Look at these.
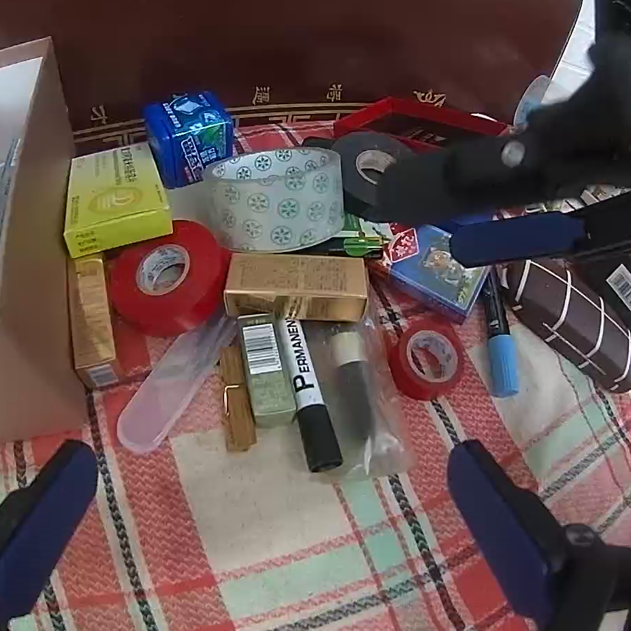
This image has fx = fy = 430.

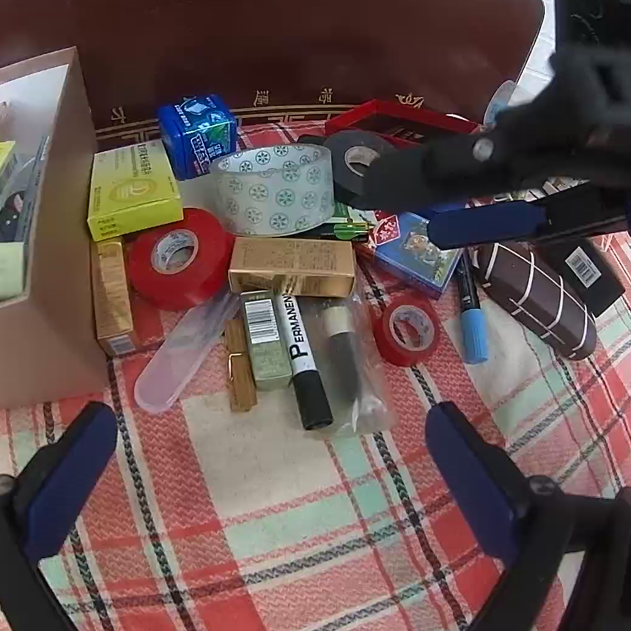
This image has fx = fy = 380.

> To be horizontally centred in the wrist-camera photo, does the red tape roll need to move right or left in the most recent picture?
right
